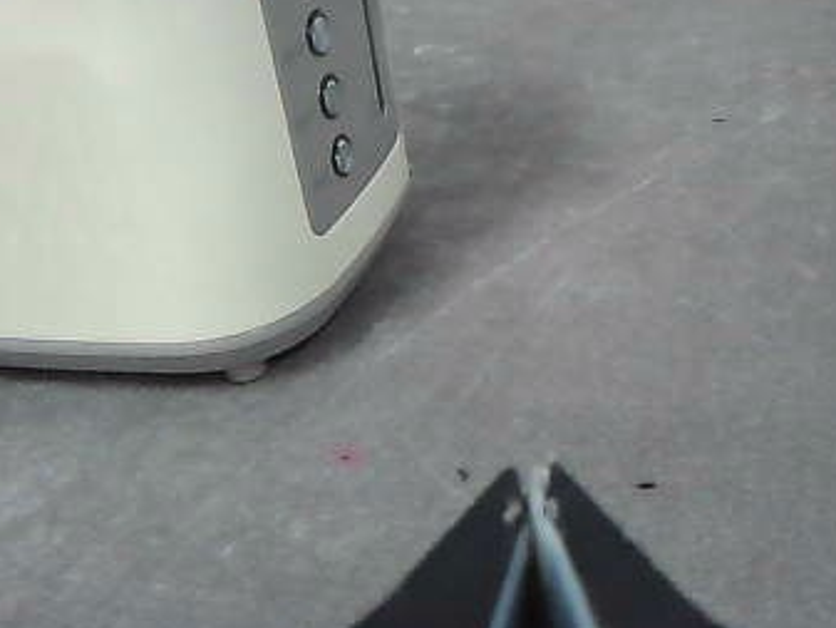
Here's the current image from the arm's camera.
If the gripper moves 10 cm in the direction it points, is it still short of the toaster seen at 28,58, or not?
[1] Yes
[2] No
1
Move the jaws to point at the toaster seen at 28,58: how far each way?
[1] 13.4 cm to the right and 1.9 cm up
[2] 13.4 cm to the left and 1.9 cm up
2
